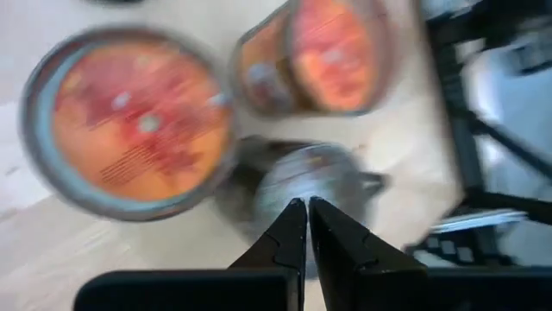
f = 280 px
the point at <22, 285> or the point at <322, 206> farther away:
point at <22, 285>
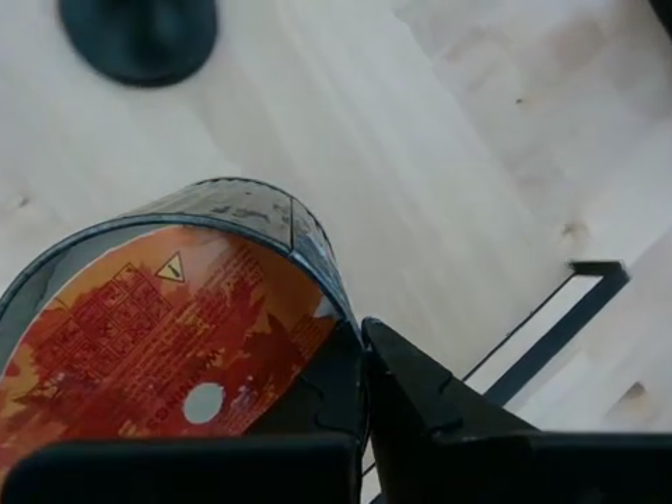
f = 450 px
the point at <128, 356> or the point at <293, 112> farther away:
point at <293, 112>
